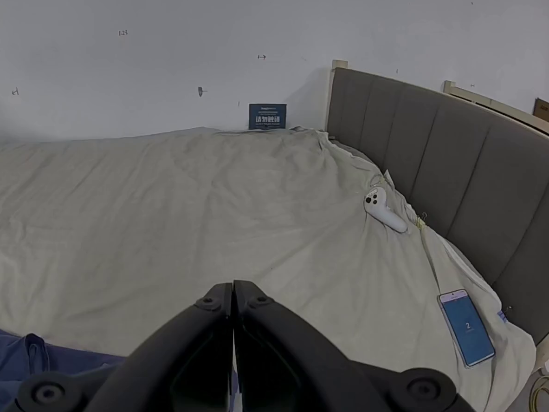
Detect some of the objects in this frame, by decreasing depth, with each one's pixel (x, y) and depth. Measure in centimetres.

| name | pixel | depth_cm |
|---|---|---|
| dark blue book | [261, 116] | 122.6 |
| white VR controller | [375, 205] | 56.7 |

